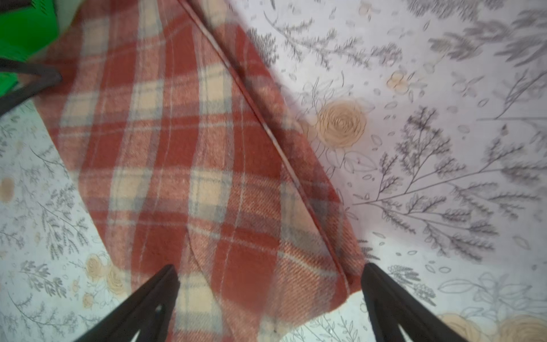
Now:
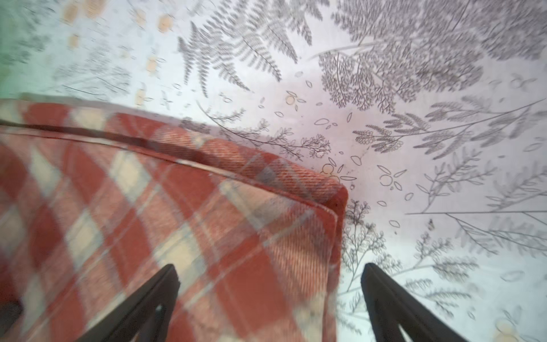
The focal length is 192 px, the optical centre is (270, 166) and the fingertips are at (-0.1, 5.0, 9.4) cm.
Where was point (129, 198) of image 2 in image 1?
[201, 107]
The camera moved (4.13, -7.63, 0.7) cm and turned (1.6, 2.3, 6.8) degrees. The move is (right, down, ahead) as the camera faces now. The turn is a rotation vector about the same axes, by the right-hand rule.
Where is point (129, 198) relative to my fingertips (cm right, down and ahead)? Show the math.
Match in image 1: (201, 107)
Lens distortion: small, but non-square pixels can throw off triangulation
Estimated depth ≈ 18.3 cm
Right of the camera ≈ -13.4 cm
Down from the camera ≈ 2.8 cm
Offset = (right, down, depth) - fingertips = (-13.4, 2.8, 18.3) - (-0.1, 5.0, 9.4) = (-13.3, -2.2, 8.9) cm
Is that point where the fingertips would close? no
